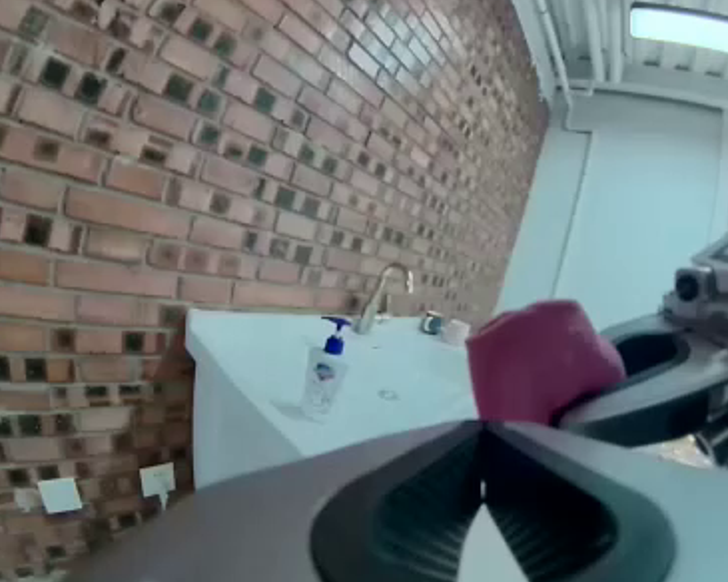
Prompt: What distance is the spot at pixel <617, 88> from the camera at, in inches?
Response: I'd say 53.6 inches.

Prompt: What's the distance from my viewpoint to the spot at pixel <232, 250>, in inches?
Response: Roughly 27.8 inches from the viewpoint.

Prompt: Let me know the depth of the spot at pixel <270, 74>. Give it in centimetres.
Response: Estimated at 61.1 centimetres.

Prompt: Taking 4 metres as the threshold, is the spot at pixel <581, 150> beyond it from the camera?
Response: No.

